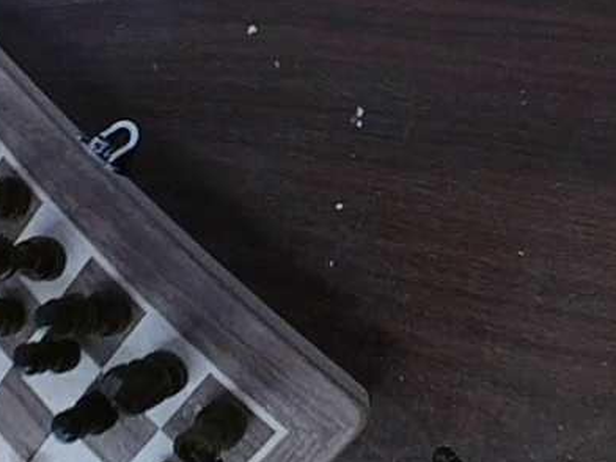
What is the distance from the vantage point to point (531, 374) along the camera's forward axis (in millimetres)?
189

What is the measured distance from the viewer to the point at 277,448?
174 millimetres

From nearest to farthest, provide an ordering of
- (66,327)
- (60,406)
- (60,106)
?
1. (66,327)
2. (60,406)
3. (60,106)

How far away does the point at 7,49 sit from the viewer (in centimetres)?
22.7

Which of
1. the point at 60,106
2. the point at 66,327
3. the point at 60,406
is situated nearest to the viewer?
the point at 66,327

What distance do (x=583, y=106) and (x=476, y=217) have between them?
6.6cm

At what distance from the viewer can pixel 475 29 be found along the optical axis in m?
0.20

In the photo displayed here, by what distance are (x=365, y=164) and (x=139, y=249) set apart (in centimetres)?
9.0

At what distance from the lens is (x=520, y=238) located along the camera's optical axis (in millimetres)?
193

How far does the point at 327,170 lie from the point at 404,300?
0.06 m

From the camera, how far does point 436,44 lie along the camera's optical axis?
0.20 metres

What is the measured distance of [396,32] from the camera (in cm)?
20.4

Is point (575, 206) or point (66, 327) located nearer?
point (66, 327)

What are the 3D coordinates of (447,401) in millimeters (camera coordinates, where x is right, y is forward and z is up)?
(53, 193, -66)

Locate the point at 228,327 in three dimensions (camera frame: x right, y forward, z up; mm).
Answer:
(-27, 179, -33)

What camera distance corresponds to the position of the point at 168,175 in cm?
21.1

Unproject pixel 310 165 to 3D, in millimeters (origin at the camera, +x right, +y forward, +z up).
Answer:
(1, 205, 25)

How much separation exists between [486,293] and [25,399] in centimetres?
18.5

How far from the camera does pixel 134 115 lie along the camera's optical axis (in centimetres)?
21.5

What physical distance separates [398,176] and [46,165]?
13.7 cm

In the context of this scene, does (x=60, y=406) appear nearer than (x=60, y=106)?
Yes

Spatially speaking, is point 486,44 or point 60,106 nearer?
point 486,44

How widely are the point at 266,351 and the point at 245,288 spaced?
0.105ft
